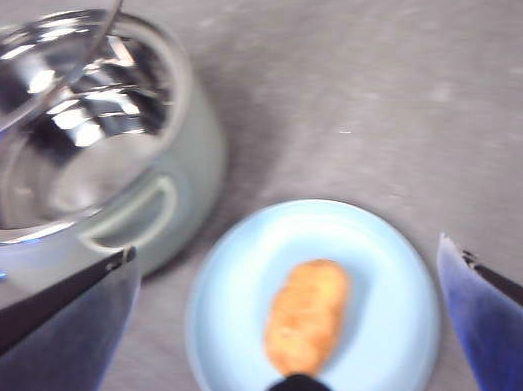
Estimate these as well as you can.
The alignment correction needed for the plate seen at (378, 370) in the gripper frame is 7 centimeters right and 20 centimeters down.
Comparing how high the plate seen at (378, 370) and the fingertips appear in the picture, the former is lower.
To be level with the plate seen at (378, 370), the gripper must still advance 16 centimeters.
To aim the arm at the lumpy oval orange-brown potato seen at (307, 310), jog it 1 centimeter right and 15 centimeters down.
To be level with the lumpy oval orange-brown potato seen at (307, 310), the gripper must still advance 16 centimeters.
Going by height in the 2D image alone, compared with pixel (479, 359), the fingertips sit higher.
